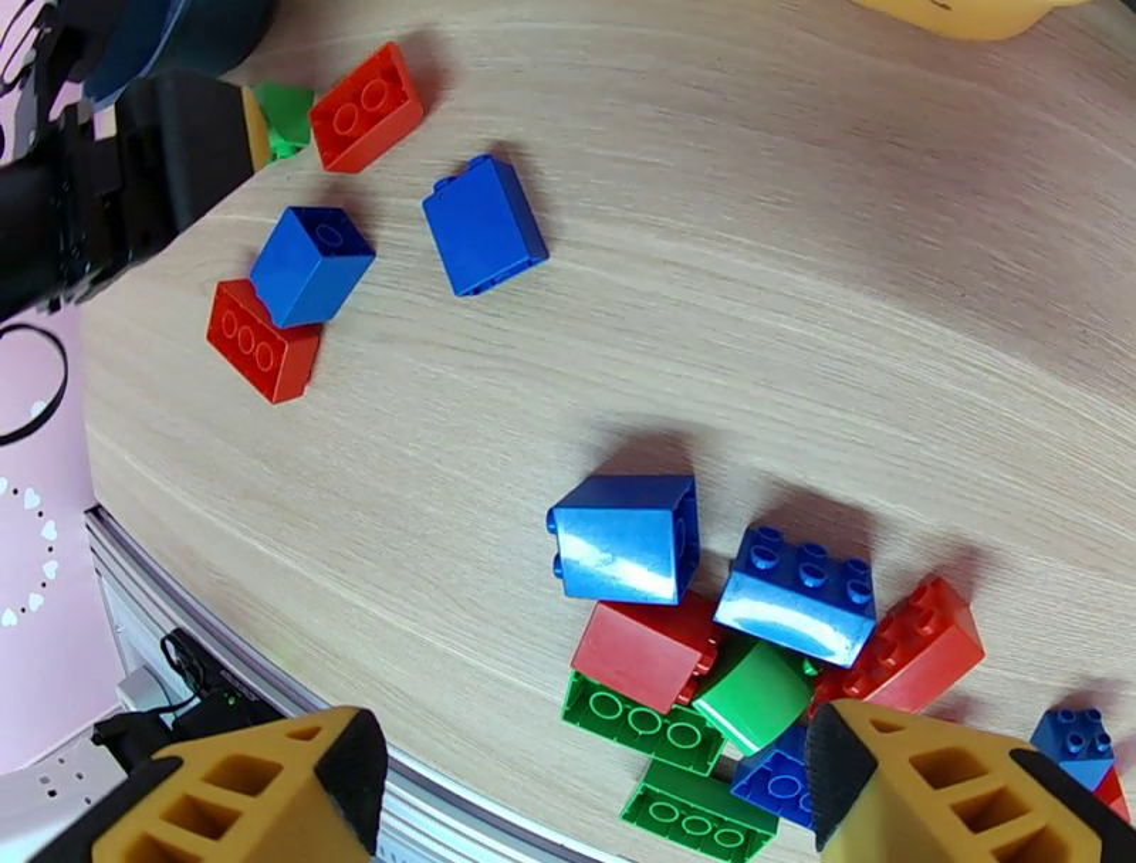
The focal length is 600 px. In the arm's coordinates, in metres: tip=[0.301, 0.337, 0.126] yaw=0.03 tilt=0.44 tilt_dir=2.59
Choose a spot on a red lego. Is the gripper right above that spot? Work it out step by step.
Red lego: pixel (372, 110)
Where the gripper would land: (725, 514)
Gap right in the image ≈ -0.125 m
Gap up in the image ≈ 0.147 m
Image right, in the arm's axes = (cos(yaw), sin(yaw)) = (cos(0.03), sin(0.03)) = (1.000, 0.030)
Image up, in the arm's axes = (-sin(yaw), cos(yaw)) = (-0.030, 1.000)
Move = gap right · image right + gap up · image up = -0.125 · (1.000, 0.030) + 0.147 · (-0.030, 1.000) = (-0.129, 0.143) m
Target = tip + move = (0.301, 0.337) + (-0.129, 0.143) = (0.172, 0.480) m
Length of the move = √((-0.129)² + 0.143²) = 0.193 m
Lined up (within 0.02 m)? 0.193 ≥ 0.02, so no
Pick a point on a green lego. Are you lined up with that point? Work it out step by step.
Green lego: pixel (758, 687)
Where the gripper would land: (725, 514)
Gap right in the image ≈ 0.019 m
Gap up in the image ≈ -0.052 m
Image right, in the arm's axes = (cos(yaw), sin(yaw)) = (cos(0.03), sin(0.03)) = (1.000, 0.030)
Image up, in the arm's axes = (-sin(yaw), cos(yaw)) = (-0.030, 1.000)
Move = gap right · image right + gap up · image up = 0.019 · (1.000, 0.030) + (-0.052) · (-0.030, 1.000) = (0.021, -0.051) m
Target = tip + move = (0.301, 0.337) + (0.021, -0.051) = (0.322, 0.286) m
Length of the move = √(0.021² + (-0.051)²) = 0.055 m
Lined up (within 0.02 m)? 0.055 ≥ 0.02, so no
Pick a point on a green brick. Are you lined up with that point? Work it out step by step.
Green brick: pixel (680, 738)
Where the gripper would land: (725, 514)
Gap right in the image ≈ -0.007 m
Gap up in the image ≈ -0.086 m
Image right, in the arm's axes = (cos(yaw), sin(yaw)) = (cos(0.03), sin(0.03)) = (1.000, 0.030)
Image up, in the arm's axes = (-sin(yaw), cos(yaw)) = (-0.030, 1.000)
Move = gap right · image right + gap up · image up = -0.007 · (1.000, 0.030) + (-0.086) · (-0.030, 1.000) = (-0.004, -0.086) m
Target = tip + move = (0.301, 0.337) + (-0.004, -0.086) = (0.297, 0.251) m
Length of the move = √((-0.004)² + (-0.086)²) = 0.086 m
Lined up (within 0.02 m)? 0.086 ≥ 0.02, so no
